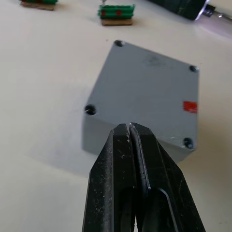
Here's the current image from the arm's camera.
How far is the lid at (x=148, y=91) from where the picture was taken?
13.0 centimeters

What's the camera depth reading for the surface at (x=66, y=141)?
15.4 centimeters

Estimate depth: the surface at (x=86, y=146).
14.5 centimeters

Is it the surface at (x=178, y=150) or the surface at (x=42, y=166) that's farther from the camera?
the surface at (x=42, y=166)

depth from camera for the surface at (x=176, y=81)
14.4 centimeters

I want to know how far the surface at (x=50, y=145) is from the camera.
15.0 centimeters

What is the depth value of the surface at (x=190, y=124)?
12.6 centimeters

